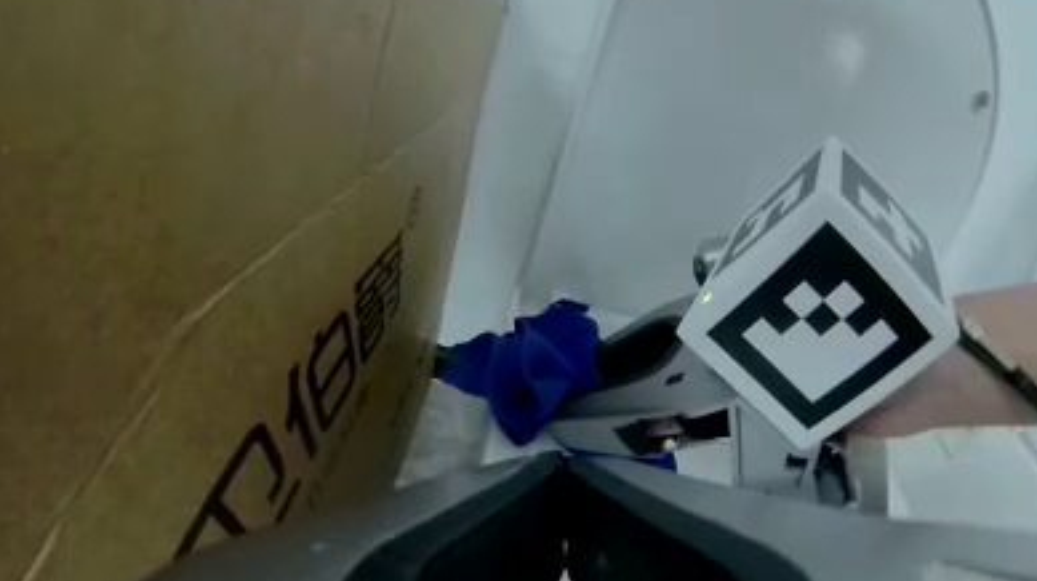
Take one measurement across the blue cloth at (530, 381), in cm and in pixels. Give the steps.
Actual size: about 5.1 cm
Edges: (510, 334), (548, 422)
Apparent size = sqrt((548 - 510)^2 + (422 - 334)^2) = 96 px
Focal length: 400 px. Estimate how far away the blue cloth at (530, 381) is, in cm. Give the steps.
Distance = focal length * actual size / apparent size = 400 * 5.1 / 96 = 21.2 cm
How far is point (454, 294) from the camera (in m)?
0.647
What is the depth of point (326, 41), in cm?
12.7
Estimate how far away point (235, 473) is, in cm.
13.0
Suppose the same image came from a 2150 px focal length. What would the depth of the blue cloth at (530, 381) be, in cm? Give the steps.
Distance = focal length * actual size / apparent size = 2150 * 5.1 / 96 = 114.2 cm
